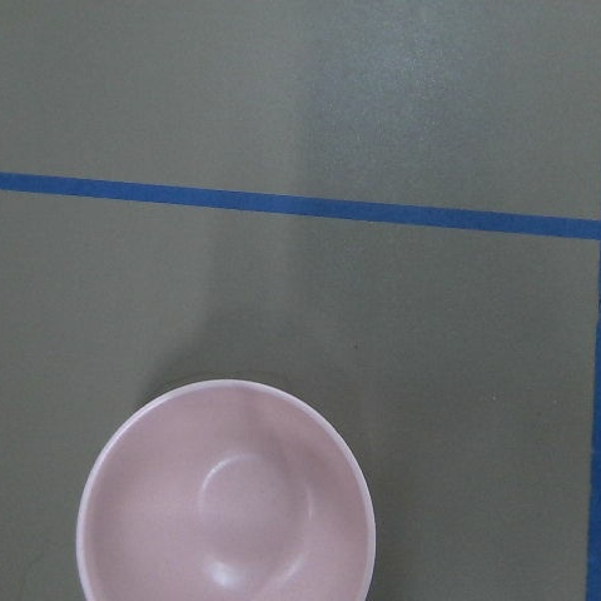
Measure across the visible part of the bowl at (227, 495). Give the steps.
True span ≈ 11.5 cm
Opposite edges: (84, 490), (368, 490)
Span in the image = 368 − 84 = 284 px
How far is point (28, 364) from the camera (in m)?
0.306
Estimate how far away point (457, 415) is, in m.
0.284
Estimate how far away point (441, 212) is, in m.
0.299
